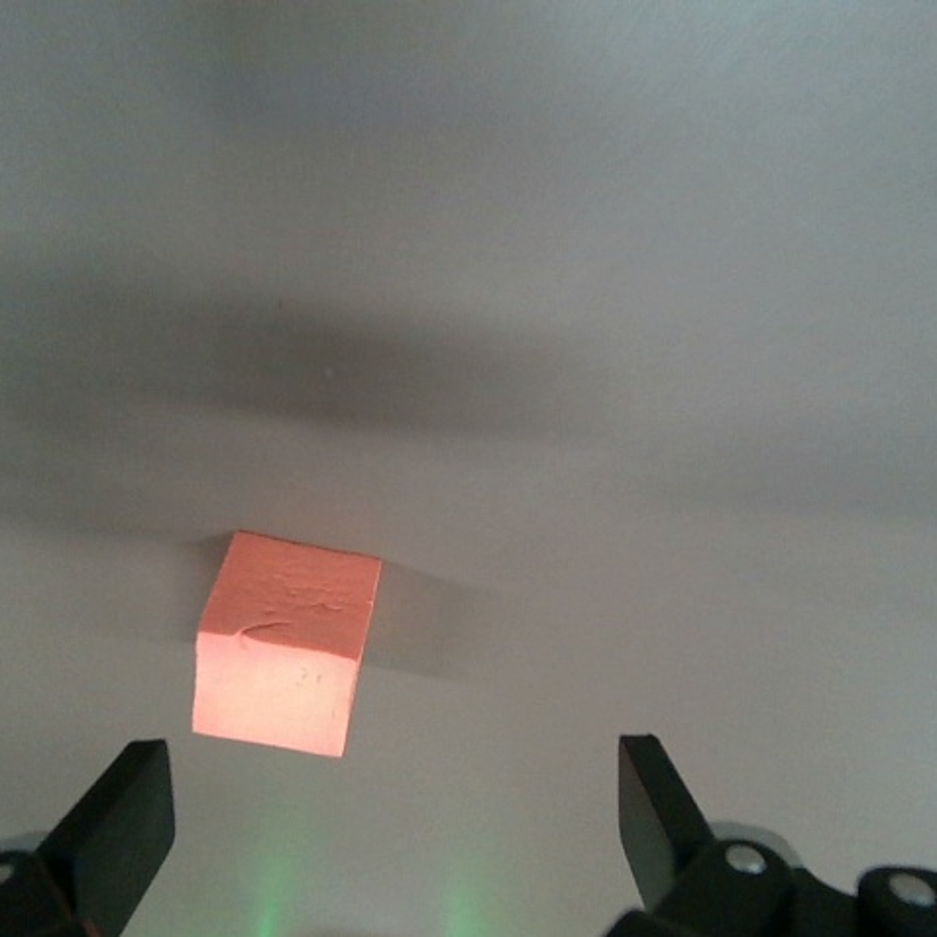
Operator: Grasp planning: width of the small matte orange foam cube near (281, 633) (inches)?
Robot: Maybe 2.4 inches.
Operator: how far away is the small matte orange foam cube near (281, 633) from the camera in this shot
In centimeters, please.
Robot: About 28.7 centimeters from the camera.
